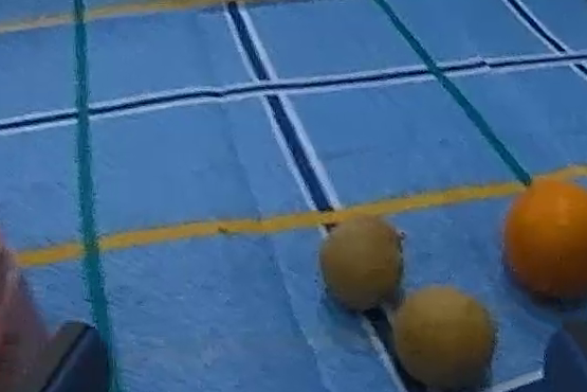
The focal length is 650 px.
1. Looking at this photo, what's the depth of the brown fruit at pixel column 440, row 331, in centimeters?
approximately 15.7 cm
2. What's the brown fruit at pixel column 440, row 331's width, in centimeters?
approximately 2.6 cm
